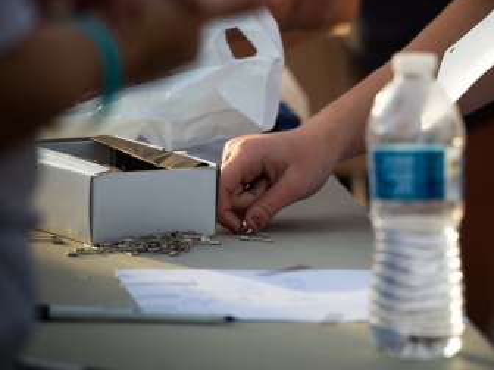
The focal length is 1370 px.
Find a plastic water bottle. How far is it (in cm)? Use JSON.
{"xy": [416, 212], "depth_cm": 93.2}
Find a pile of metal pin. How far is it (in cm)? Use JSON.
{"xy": [149, 244], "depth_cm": 115.7}
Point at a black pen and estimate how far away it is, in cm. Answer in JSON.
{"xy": [125, 314], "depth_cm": 95.8}
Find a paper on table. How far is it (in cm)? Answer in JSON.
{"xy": [252, 292], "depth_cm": 103.0}
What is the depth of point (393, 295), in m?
0.92
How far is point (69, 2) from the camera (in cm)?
82.8
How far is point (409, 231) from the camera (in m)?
0.93
